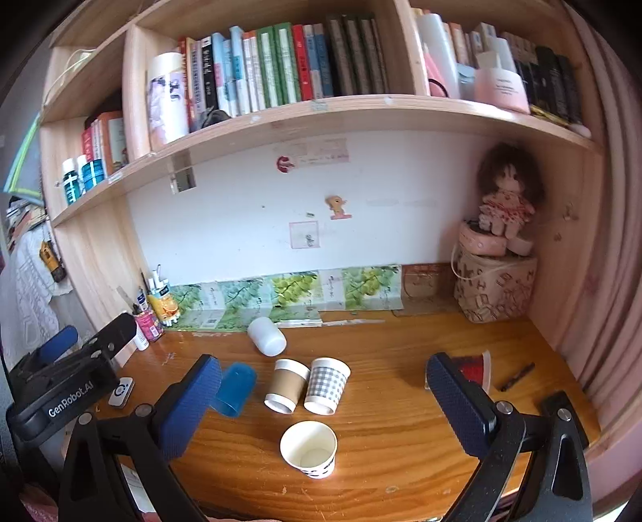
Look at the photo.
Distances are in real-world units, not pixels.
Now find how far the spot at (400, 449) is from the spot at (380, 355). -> 21.6 centimeters.
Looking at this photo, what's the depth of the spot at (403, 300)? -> 65.4 centimeters.
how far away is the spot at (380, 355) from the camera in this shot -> 49.6 centimeters.
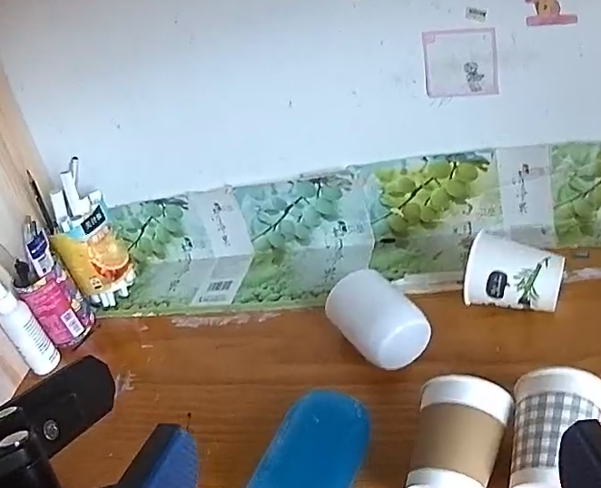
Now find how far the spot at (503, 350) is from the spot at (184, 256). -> 44.5 centimeters.
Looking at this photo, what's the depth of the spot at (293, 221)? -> 67.4 centimeters.
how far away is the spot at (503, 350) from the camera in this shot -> 46.7 centimeters.
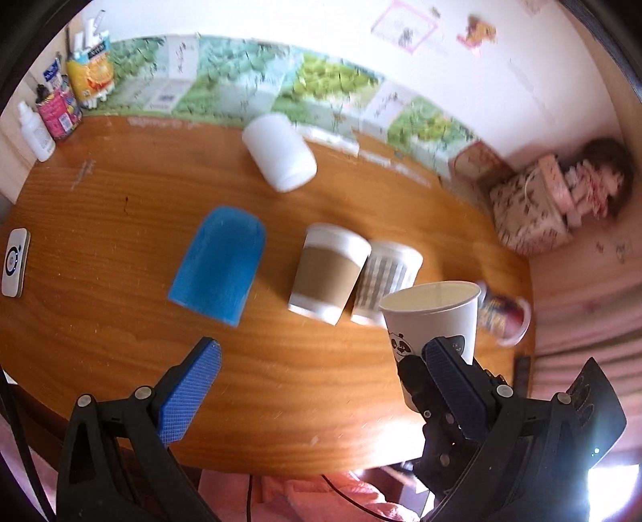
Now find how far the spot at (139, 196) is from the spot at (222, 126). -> 15.4 centimeters.
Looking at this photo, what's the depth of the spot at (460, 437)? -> 8.6 centimeters.
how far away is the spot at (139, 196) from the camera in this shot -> 23.1 centimeters.
